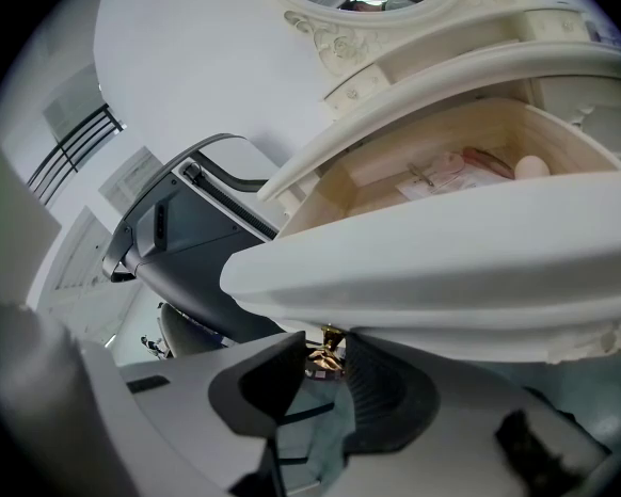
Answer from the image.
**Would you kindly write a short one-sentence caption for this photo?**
A gripper reaches for the gold handle of an open drawer in ornate white furniture.

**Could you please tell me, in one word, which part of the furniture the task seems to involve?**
Drawer

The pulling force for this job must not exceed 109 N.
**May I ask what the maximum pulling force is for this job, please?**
The maximum pulling force is 109 N.

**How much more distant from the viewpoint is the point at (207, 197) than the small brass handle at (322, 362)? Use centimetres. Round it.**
35

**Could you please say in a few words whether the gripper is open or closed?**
Partly open

